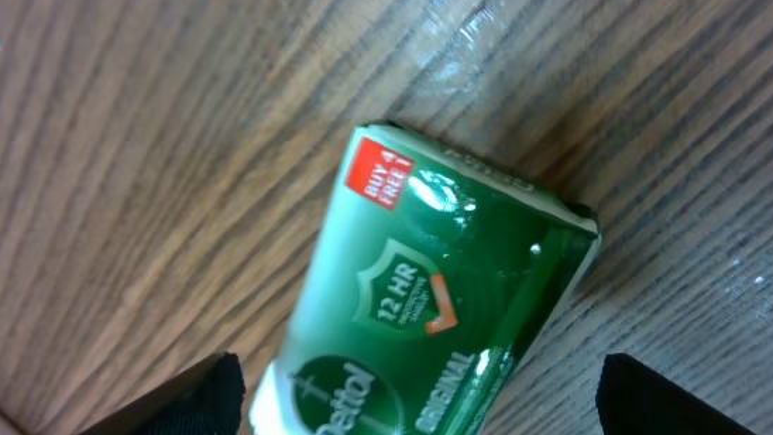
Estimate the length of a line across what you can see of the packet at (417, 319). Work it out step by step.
True size ≈ 4.8 cm
Opposite edges: (309, 273), (516, 362)
Size in the image = √((516 - 309)² + (362 - 273)²) = 225 px
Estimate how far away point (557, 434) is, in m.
0.126
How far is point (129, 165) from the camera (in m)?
0.139
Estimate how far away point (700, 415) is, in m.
0.066
